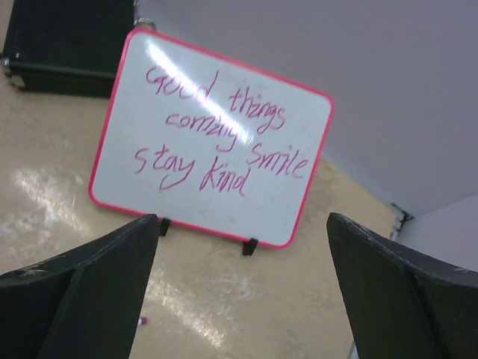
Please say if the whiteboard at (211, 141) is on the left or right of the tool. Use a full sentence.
Horizontally, the whiteboard at (211, 141) is offset from the gripper to the left.
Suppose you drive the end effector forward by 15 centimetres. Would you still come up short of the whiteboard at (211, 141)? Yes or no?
yes
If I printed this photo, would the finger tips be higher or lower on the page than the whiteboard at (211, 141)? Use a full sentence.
The finger tips are lower in the photo.
